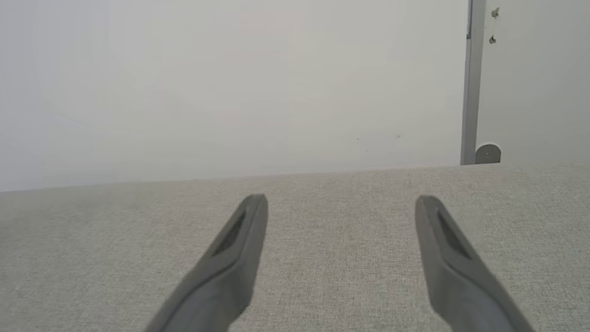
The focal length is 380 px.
Prompt: 17 centimetres: is the spot at pixel (x=153, y=270) farther than that from the camera?
(A) Yes
(B) No
Response: A

Prompt: how far is it the spot at pixel (x=321, y=34) to the spot at pixel (x=353, y=244)
(A) 16.0 centimetres
(B) 67.6 centimetres
(C) 32.9 centimetres
Response: C

Prompt: What's the z-distance of the spot at pixel (x=321, y=34) from the camera?
(A) 112.9 centimetres
(B) 52.4 centimetres
Response: B

Prompt: Of the two, the spot at pixel (x=253, y=58) and the spot at pixel (x=7, y=101), which one is farther back?
(A) the spot at pixel (x=253, y=58)
(B) the spot at pixel (x=7, y=101)
Response: B

Prompt: From where the camera is, is the spot at pixel (x=137, y=44) the more distant one compared to the spot at pixel (x=353, y=244)?
(A) No
(B) Yes
Response: B

Prompt: Check: the spot at pixel (x=463, y=98) nearer than 100 centimetres to camera?
(A) No
(B) Yes
Response: B

Prompt: In three-dimensional space, how far apart are the spot at pixel (x=463, y=98) and the spot at pixel (x=253, y=58)?
(A) 15.4 centimetres
(B) 31.9 centimetres
Response: B

